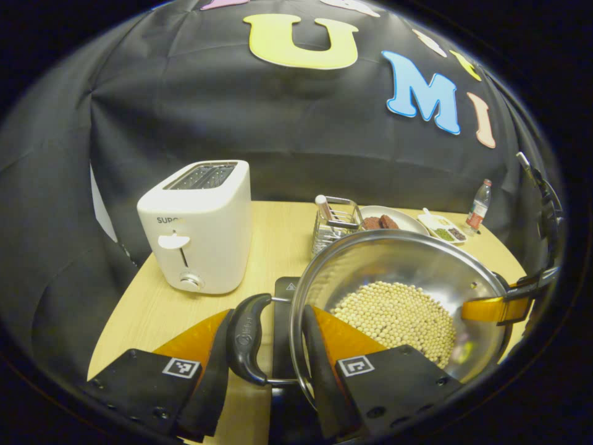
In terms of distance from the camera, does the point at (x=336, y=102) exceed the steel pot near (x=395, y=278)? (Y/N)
Y
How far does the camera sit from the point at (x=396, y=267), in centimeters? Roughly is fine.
25 cm
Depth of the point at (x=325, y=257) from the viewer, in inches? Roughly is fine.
8 in
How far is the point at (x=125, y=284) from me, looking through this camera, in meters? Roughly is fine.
0.50 m
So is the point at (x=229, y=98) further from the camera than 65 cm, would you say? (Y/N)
N
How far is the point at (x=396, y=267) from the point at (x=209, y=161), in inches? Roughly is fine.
16 in
